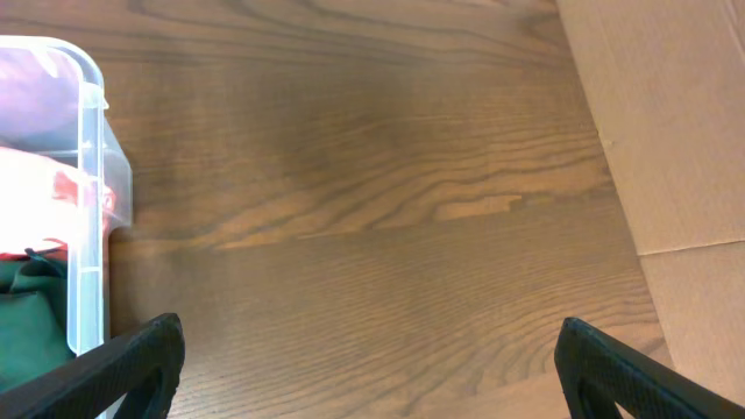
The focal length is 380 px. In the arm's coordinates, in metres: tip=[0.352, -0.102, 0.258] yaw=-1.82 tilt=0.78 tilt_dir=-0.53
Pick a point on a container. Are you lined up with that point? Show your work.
Container: pixel (55, 127)
Where the gripper would land, going straight down: (288, 334)
Offset right in the picture ≈ -0.195 m
Offset up in the picture ≈ 0.151 m
Picture right, in the arm's axes = (cos(yaw), sin(yaw)) = (cos(-1.82), sin(-1.82)) = (-0.247, -0.969)
Picture up, in the arm's axes = (-sin(yaw), cos(yaw)) = (0.969, -0.247)
Move = offset right * picture right + offset up * picture up = -0.195 * (-0.247, -0.969) + 0.151 * (0.969, -0.247) = (0.194, 0.152) m
Goal = tip + move = (0.352, -0.102) + (0.194, 0.152) = (0.546, 0.050) m
Distance to move = sqrt(0.194^2 + 0.152^2) = 0.246 m
Lined up (within 0.02 m)? 0.246 >= 0.02, so no
